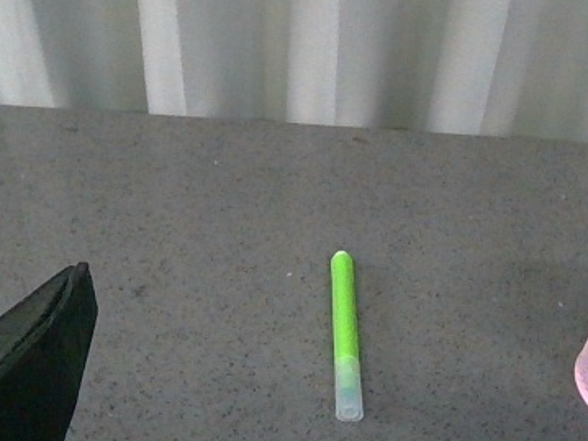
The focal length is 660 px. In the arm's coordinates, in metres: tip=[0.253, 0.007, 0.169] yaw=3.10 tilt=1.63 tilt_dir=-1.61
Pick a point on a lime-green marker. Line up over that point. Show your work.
Lime-green marker: pixel (343, 269)
Spot straight below the gripper: below the image
Error right in the image ≈ 0.033 m
Error up in the image ≈ 0.300 m
Image right, in the arm's axes = (cos(yaw), sin(yaw)) = (cos(3.10), sin(3.10)) = (-0.999, 0.042)
Image up, in the arm's axes = (-sin(yaw), cos(yaw)) = (-0.042, -0.999)
Move = error right × image right + error up × image up = 0.033 × (-0.999, 0.042) + 0.300 × (-0.042, -0.999) = (-0.046, -0.298) m
Target = tip + move = (0.253, 0.007) + (-0.046, -0.298) = (0.207, -0.291) m
Distance to move = √((-0.046)² + (-0.298)²) = 0.302 m
Lined up before the move (within 0.02 m)? 0.302 ≥ 0.02, so no
